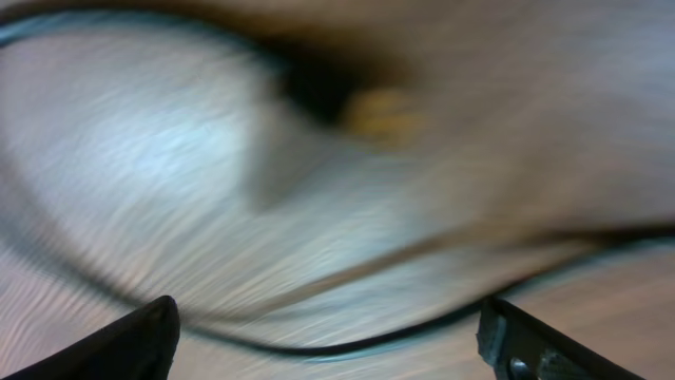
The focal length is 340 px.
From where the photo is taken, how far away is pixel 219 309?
0.155 meters

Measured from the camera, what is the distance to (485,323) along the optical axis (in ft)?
0.309

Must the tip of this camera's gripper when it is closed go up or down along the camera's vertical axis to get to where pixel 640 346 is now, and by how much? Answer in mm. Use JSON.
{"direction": "down", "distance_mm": 23}

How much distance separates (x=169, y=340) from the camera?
0.089 meters

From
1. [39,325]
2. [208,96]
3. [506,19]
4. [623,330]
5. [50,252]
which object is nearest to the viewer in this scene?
[506,19]

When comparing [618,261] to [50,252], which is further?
[50,252]

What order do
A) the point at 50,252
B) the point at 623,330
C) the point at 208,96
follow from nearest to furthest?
the point at 208,96 → the point at 623,330 → the point at 50,252

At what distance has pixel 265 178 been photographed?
4.11 inches

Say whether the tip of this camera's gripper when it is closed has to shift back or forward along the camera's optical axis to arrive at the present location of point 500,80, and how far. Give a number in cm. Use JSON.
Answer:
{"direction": "back", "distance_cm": 1.8}

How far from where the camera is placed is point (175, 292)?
152 mm

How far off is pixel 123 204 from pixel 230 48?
0.246 ft

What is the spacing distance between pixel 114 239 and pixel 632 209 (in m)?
0.174

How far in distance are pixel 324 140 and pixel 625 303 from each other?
0.114 metres

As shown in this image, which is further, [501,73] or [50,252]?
[50,252]

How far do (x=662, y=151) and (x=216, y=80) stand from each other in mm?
110

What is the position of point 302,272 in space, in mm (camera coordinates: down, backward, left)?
(32, -129, 12)

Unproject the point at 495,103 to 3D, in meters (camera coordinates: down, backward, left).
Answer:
(-0.020, -0.080, -0.038)

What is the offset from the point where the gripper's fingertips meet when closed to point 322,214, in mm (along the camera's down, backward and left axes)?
(-27, -15, 4)

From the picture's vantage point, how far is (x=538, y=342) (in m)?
0.070

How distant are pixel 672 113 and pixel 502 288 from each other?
0.068 m

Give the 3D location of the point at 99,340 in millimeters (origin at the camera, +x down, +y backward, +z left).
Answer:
(29, -66, 45)

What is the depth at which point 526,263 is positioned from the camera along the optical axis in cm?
10.9

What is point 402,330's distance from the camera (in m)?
0.142

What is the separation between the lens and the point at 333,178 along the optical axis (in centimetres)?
10.0

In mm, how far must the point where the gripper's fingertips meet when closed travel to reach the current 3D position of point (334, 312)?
50

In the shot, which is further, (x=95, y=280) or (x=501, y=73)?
(x=95, y=280)

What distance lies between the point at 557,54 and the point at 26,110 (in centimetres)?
14.4
